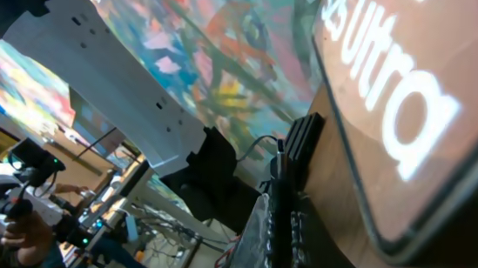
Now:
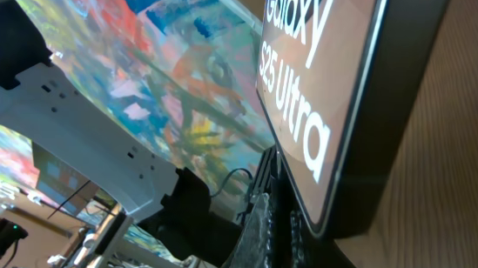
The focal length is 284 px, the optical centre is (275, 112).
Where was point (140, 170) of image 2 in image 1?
[168, 123]
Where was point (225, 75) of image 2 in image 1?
[261, 36]
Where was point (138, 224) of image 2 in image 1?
[161, 179]
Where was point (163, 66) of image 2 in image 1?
[197, 21]
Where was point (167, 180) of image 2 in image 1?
[194, 137]
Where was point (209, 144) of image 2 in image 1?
[235, 106]
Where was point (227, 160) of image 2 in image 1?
[252, 125]
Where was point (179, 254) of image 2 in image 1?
[198, 215]
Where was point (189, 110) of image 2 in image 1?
[219, 70]
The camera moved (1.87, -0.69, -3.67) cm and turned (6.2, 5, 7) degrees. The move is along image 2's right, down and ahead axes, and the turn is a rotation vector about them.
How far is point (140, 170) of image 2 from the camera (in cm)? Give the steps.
Same point in image 1: (168, 123)
Lens distortion: small
With the camera's turn undone = (168, 123) rotated by (-6.2, -5, -7) degrees = (141, 170)
Shift in x = 141 - 140 = 1 px, too small to triangulate
Depth ≈ 34.3 cm
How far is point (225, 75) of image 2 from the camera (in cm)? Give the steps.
Same point in image 1: (261, 36)
Lens distortion: small
With the camera's turn undone = (261, 36) rotated by (-6.2, -5, -7) degrees = (229, 71)
Shift in x = 229 - 225 = 4 px, too small to triangulate
Depth ≈ 98.9 cm
